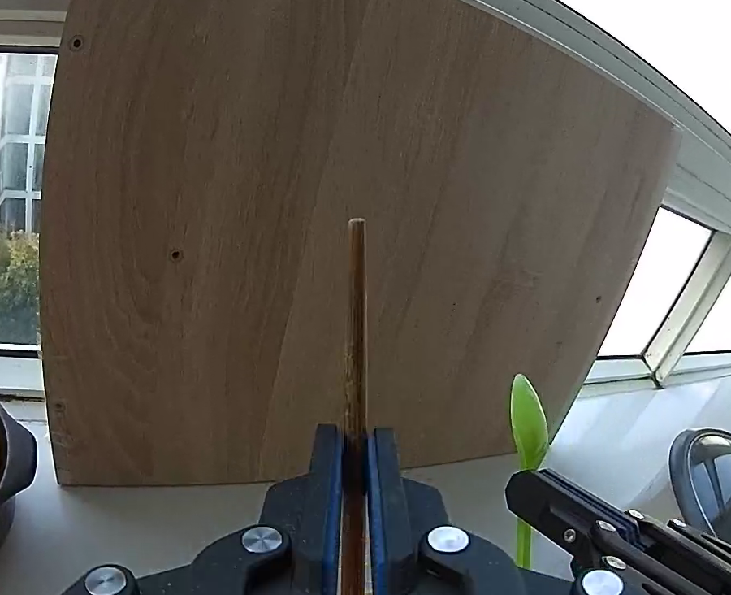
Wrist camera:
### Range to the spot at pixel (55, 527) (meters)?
Depth: 0.299 meters.

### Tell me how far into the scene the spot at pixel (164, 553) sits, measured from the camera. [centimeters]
It's roughly 32.2 centimeters from the lens.

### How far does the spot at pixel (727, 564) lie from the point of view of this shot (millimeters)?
131 millimeters from the camera.

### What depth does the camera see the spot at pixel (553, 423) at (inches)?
Around 22.4 inches.

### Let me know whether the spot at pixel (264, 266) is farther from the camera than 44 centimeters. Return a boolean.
False

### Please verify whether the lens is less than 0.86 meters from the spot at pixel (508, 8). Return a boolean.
True

